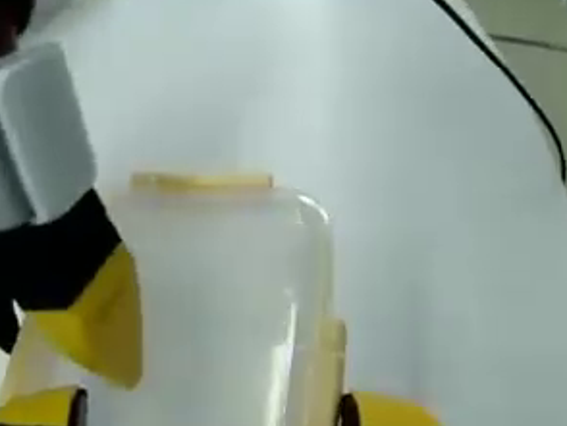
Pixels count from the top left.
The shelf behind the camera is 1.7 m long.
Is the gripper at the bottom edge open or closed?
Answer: The gripper is open.
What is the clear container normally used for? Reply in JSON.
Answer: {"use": "storing things such as food"}
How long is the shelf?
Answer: The shelf is 1.7 m long.
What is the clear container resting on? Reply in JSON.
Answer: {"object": "clear container", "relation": "on", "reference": "white table"}
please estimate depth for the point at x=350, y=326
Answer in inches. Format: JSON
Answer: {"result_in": 7.9}
